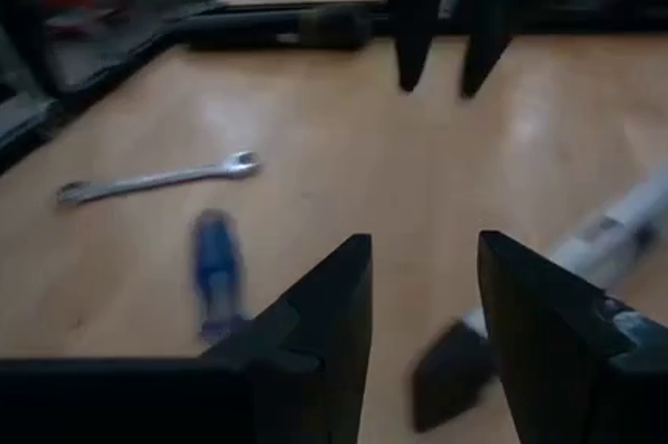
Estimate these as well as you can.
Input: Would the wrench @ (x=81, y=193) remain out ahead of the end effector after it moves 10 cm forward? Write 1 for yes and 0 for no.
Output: 1
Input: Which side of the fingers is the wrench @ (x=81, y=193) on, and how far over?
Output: Left: 8.8 in
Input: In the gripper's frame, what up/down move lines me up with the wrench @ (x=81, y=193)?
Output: Down: 3.3 in
